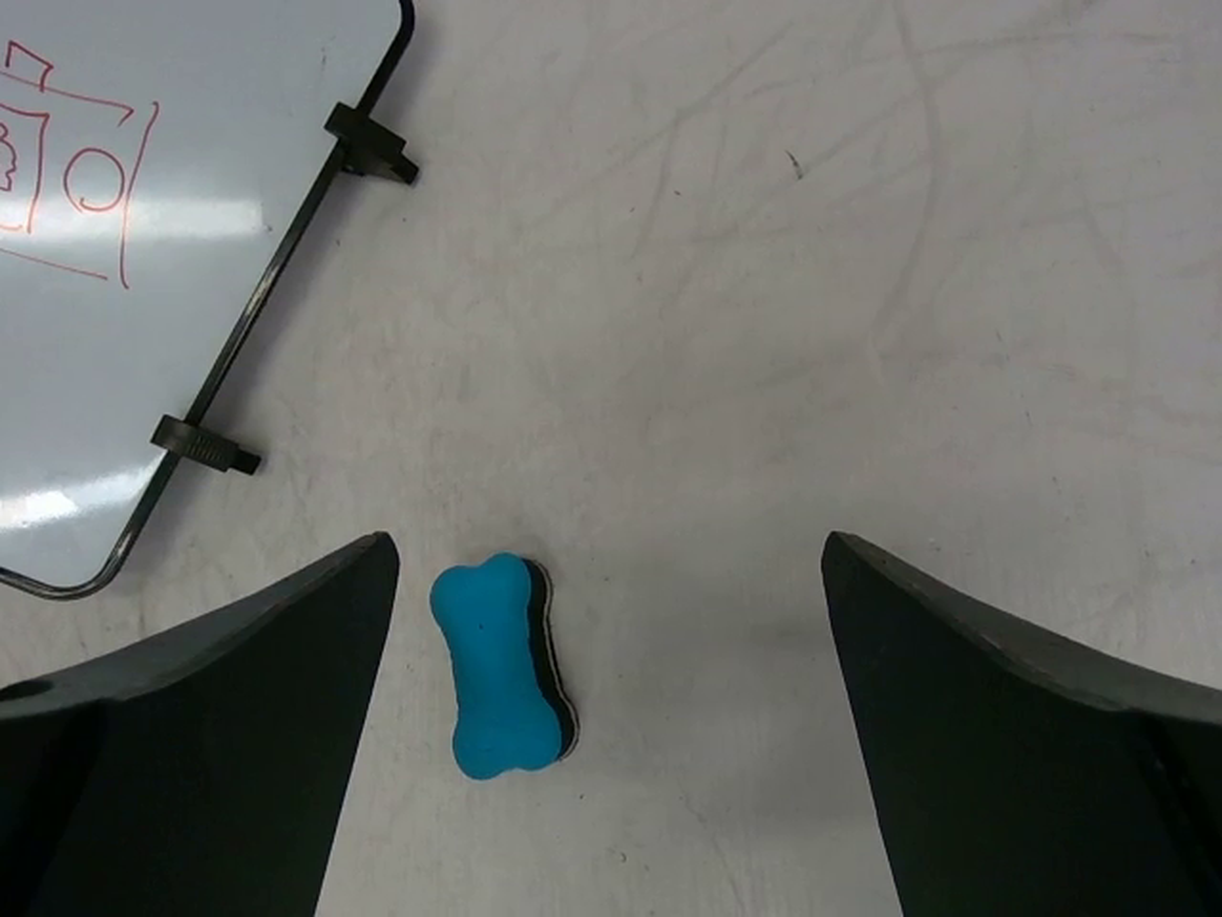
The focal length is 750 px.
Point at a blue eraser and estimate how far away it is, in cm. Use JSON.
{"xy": [489, 606], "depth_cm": 25.6}
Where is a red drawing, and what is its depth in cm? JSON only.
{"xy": [73, 148], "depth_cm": 29.5}
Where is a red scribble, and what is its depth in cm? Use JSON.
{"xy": [83, 205], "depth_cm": 29.7}
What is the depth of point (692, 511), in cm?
26.4
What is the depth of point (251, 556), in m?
0.32
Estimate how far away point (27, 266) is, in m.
0.29
